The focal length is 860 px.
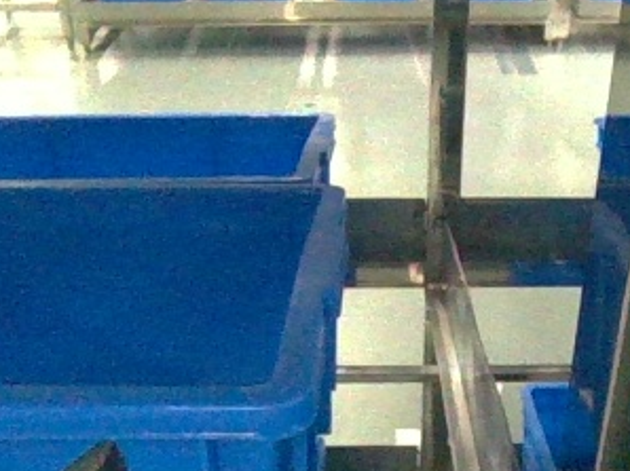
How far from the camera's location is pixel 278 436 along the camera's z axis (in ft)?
1.03

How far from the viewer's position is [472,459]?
63.2 centimetres

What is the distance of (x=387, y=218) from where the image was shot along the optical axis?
1025 millimetres

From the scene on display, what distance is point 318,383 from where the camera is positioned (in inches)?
13.41

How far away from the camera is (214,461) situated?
33.9 cm

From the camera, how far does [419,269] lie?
101.2 cm

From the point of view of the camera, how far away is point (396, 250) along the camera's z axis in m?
1.02

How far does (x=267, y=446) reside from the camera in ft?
1.11

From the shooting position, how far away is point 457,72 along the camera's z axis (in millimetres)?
925
